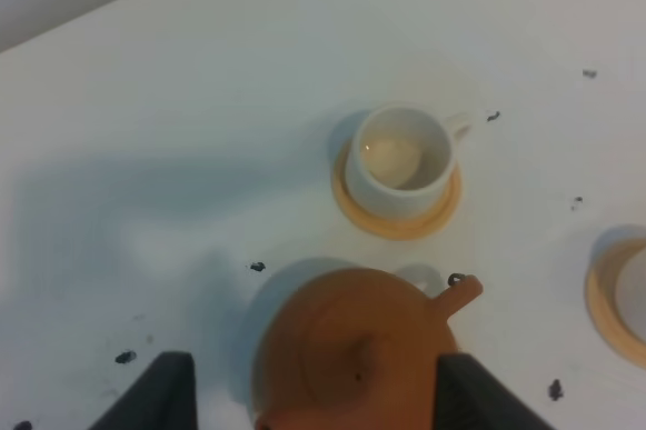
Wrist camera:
If you guide a person facing the camera toward the orange round coaster @ x=420, y=227 by clock directions, with 12 straight ahead, is it closer to 3 o'clock or 9 o'clock?
=> 9 o'clock
Which side edge of the frame is the orange round coaster @ x=420, y=227 farthest from: left or right?
=> left
